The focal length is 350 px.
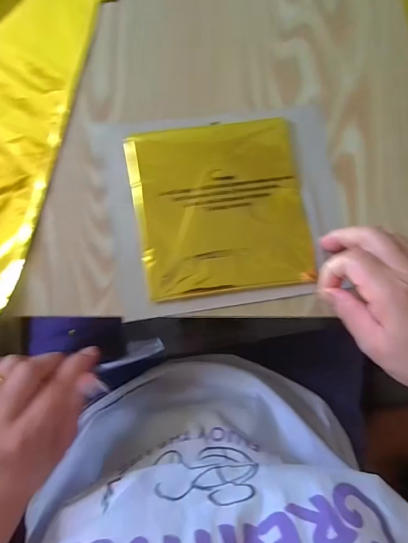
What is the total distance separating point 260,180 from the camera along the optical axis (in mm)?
297

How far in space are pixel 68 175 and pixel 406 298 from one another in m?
0.271

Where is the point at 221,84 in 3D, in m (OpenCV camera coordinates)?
(0.016, -0.167, 0.314)

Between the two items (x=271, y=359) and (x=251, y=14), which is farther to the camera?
(x=271, y=359)

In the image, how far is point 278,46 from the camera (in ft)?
1.036

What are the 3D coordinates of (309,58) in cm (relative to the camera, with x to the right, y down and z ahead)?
(9.6, -19.4, 31.7)

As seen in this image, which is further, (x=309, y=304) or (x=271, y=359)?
(x=271, y=359)

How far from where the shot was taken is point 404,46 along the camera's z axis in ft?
1.050

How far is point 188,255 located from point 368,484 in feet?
0.690

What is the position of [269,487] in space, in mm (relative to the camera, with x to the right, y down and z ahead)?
(41, 136, 220)

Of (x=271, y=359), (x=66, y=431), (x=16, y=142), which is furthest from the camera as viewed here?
(x=271, y=359)

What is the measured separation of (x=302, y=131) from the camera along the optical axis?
30.8 centimetres

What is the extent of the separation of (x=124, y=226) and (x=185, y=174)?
0.065m

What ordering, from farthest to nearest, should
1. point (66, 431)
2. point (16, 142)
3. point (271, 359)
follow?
point (271, 359) → point (16, 142) → point (66, 431)

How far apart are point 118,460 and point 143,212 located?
0.219m

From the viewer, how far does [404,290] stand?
221 mm

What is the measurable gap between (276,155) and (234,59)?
99mm

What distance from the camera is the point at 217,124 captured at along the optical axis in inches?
11.91

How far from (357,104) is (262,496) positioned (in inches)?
12.64

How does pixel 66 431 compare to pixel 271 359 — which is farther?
pixel 271 359

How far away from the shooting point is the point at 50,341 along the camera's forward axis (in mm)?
469

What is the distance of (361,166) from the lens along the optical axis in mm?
310

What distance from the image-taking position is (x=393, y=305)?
220 mm
